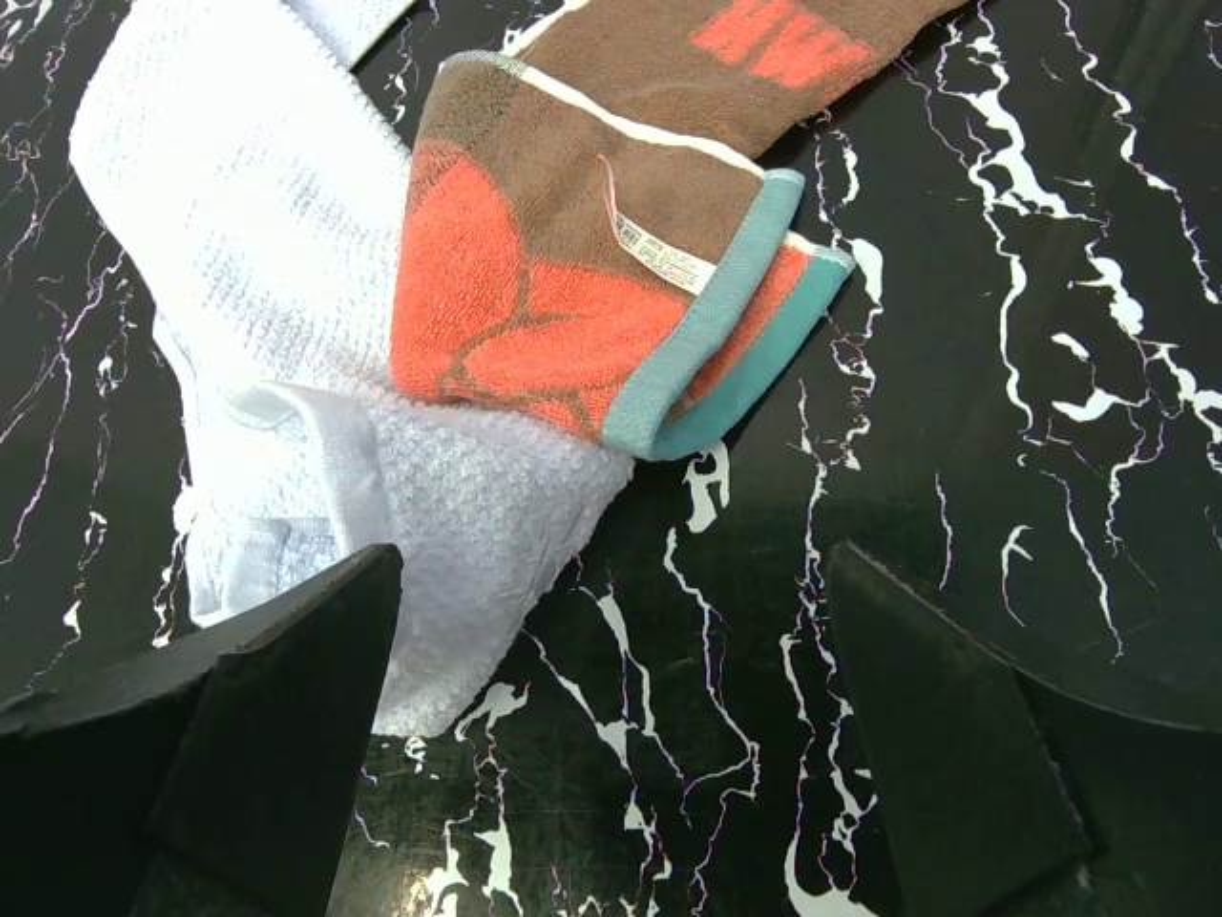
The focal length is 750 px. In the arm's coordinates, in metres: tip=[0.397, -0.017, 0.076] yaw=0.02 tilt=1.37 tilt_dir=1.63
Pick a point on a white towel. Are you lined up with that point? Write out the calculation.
White towel: at (235, 157)
Spot straight below the gripper: (657, 645)
Gap right in the image ≈ -0.164 m
Gap up in the image ≈ 0.202 m
Image right, in the arm's axes = (cos(yaw), sin(yaw)) = (cos(0.02), sin(0.02)) = (1.000, 0.020)
Image up, in the arm's axes = (-sin(yaw), cos(yaw)) = (-0.020, 1.000)
Move = gap right * image right + gap up * image up = -0.164 * (1.000, 0.020) + 0.202 * (-0.020, 1.000) = (-0.168, 0.199) m
Goal = tip + move = (0.397, -0.017) + (-0.168, 0.199) = (0.229, 0.182) m
Length of the move = sqrt((-0.168)^2 + 0.199^2) = 0.260 m
Lined up (within 0.02 m)? 0.260 >= 0.02, so no
